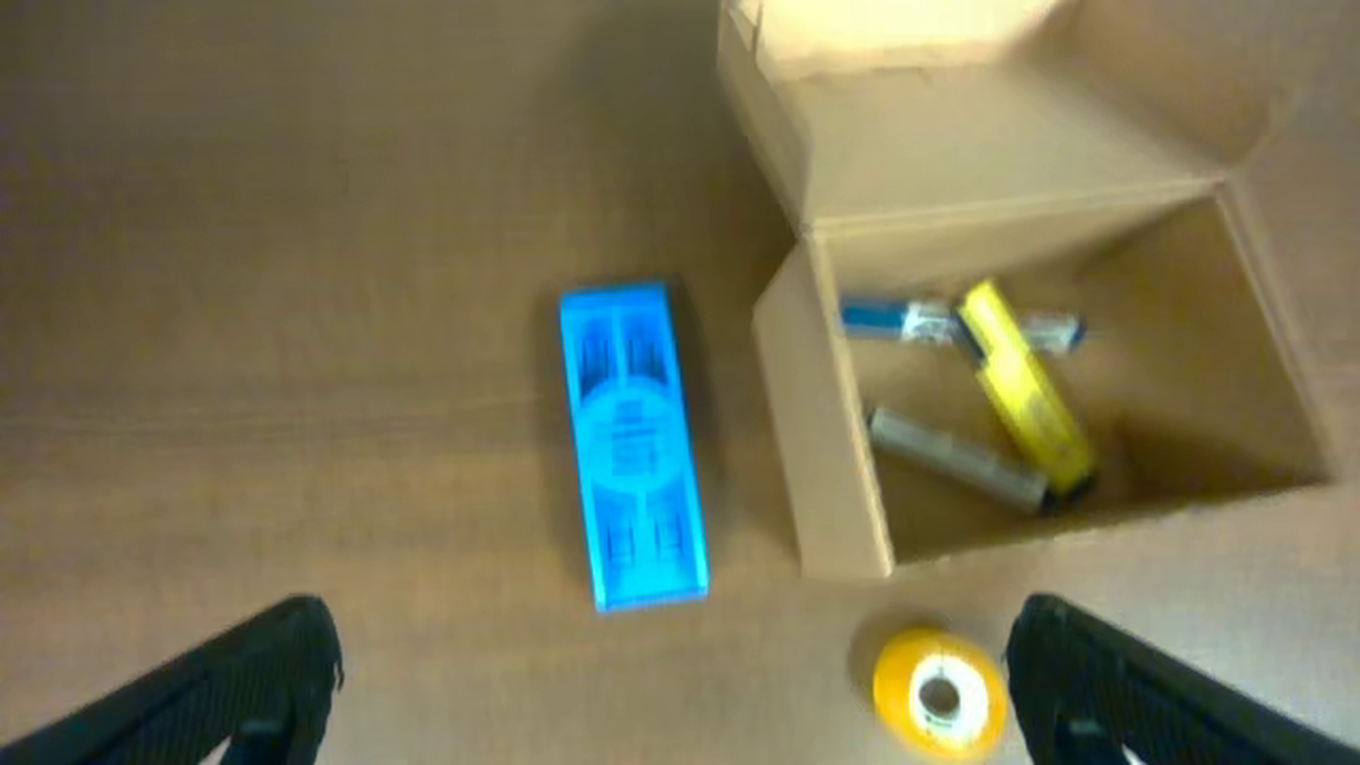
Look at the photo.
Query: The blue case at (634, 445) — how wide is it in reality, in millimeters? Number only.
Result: 51
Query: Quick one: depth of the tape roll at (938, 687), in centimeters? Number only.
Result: 33.1
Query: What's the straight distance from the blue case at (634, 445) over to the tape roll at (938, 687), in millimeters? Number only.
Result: 188
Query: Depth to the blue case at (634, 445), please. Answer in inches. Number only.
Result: 12.4
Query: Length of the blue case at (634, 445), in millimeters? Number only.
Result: 155
